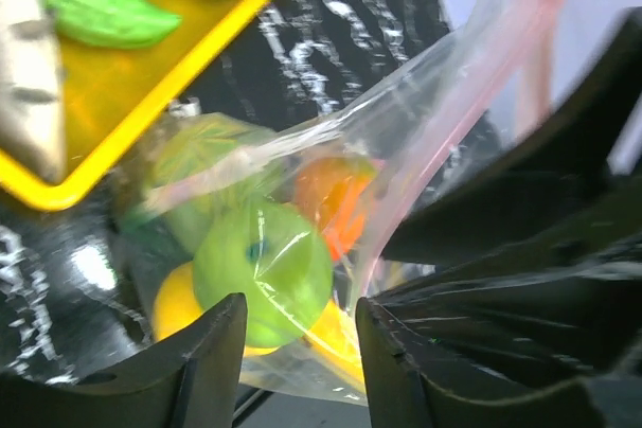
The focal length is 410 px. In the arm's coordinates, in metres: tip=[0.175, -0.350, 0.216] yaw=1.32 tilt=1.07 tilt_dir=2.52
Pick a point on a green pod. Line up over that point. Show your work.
Green pod: pixel (118, 23)
Going straight down, the gripper lands at: (154, 300)
Error right in the image ≈ -0.047 m
Error up in the image ≈ 0.182 m
Image right, in the arm's axes = (cos(yaw), sin(yaw)) = (cos(1.32), sin(1.32)) = (0.248, 0.969)
Image up, in the arm's axes = (-sin(yaw), cos(yaw)) = (-0.969, 0.248)
Move = error right × image right + error up × image up = -0.047 × (0.248, 0.969) + 0.182 × (-0.969, 0.248) = (-0.188, 0.000) m
New position = tip + move = (0.175, -0.350) + (-0.188, 0.000) = (-0.013, -0.350) m
Distance to move = √((-0.188)² + 0.000²) = 0.188 m
Lined up to begin with (within 0.02 m)? 0.188 ≥ 0.02, so no
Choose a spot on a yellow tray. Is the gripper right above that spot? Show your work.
Yellow tray: pixel (118, 90)
Going straight down, the gripper lands at: (154, 300)
Error right in the image ≈ -0.037 m
Error up in the image ≈ 0.157 m
Image right, in the arm's axes = (cos(yaw), sin(yaw)) = (cos(1.32), sin(1.32)) = (0.248, 0.969)
Image up, in the arm's axes = (-sin(yaw), cos(yaw)) = (-0.969, 0.248)
Move = error right × image right + error up × image up = -0.037 × (0.248, 0.969) + 0.157 × (-0.969, 0.248) = (-0.161, 0.003) m
New position = tip + move = (0.175, -0.350) + (-0.161, 0.003) = (0.014, -0.347) m
Distance to move = √((-0.161)² + 0.003²) = 0.161 m
Lined up (within 0.02 m)? 0.161 ≥ 0.02, so no
